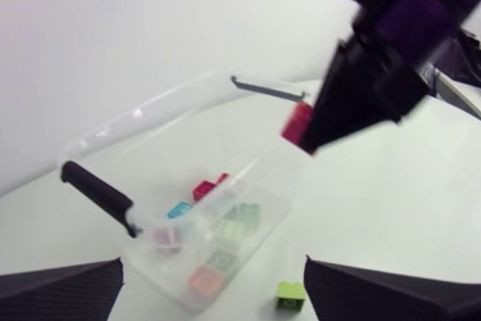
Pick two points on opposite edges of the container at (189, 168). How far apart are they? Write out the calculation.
Physical size ≈ 24.3 cm
Opposite edges: (135, 108), (275, 226)
Apparent size = √((275 − 135)² + (226 − 108)²) = 183 px
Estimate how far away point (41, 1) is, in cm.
39.0
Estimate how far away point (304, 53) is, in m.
0.83
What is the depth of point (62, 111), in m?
0.54
